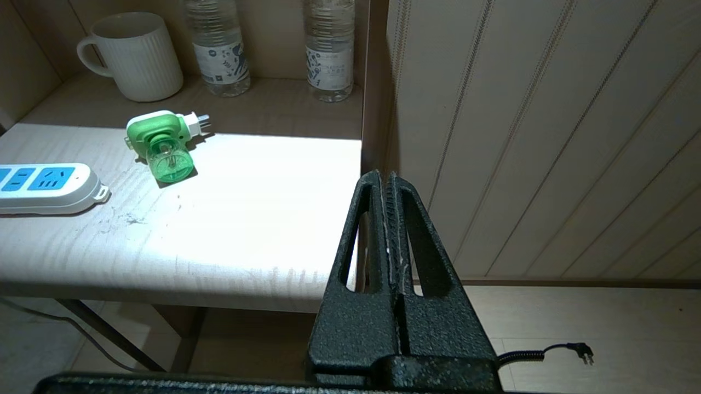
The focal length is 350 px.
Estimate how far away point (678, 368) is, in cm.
92.2
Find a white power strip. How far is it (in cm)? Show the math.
Location: (57, 187)
Edges: (55, 163), (55, 214)
Span in the image = 214 - 163 = 51 px
Actual span ≈ 5.5 cm
Distance from the camera = focal length × actual span / span in the image = 350 × 5.5 / 51 = 37.7 cm
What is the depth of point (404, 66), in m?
0.558
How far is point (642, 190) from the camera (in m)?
0.729
